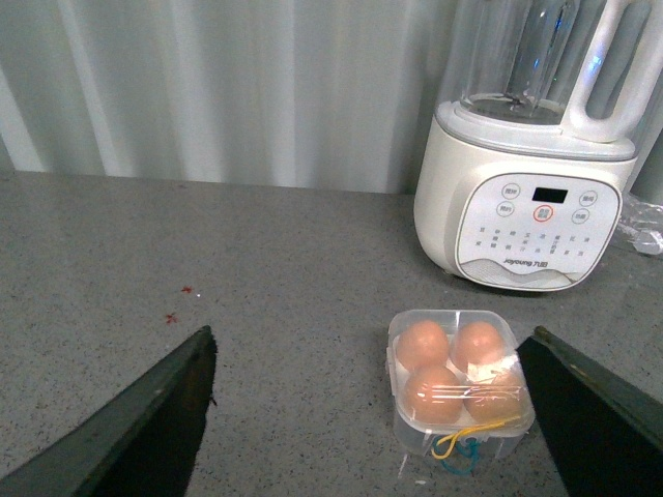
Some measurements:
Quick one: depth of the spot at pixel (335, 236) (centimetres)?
Relative to the camera, the spot at pixel (335, 236) sits at a depth of 57.5cm.

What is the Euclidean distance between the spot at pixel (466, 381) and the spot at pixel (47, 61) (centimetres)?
The real-world distance between the spot at pixel (466, 381) and the spot at pixel (47, 61) is approximately 71.6cm.

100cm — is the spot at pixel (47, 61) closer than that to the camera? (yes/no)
Yes.

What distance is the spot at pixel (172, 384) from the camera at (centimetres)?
The spot at pixel (172, 384) lies at roughly 7.7cm from the camera.

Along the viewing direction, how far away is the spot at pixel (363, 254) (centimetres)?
The camera is separated from the spot at pixel (363, 254) by 53.6cm.

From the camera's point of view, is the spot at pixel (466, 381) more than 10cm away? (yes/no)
Yes.

